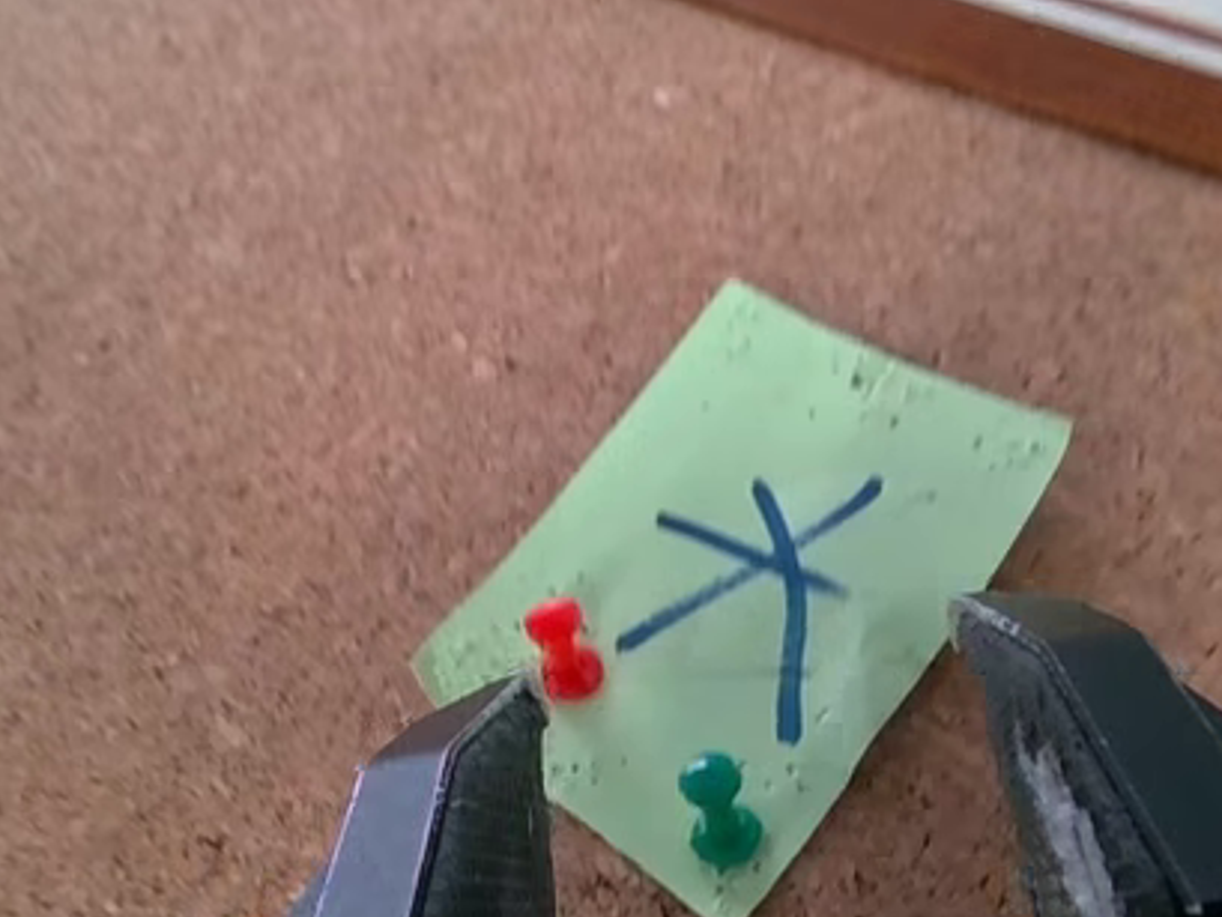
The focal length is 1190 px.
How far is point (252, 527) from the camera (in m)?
0.17
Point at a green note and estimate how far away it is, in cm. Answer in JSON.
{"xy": [775, 530], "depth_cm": 15.5}
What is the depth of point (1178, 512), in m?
0.15
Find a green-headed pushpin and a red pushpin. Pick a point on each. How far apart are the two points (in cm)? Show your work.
Green-headed pushpin: pixel (727, 834), depth ≈ 13.4 cm
Red pushpin: pixel (575, 670), depth ≈ 14.5 cm
Difference in the image plane ≈ 2.5 cm
Depth difference = 14.5 - 13.4 = 1.1 cm
Straight-line distance = √(difference in the image plane² + depth difference²) = √(2.5² + 1.1²) = 2.7 cm
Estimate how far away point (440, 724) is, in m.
0.10
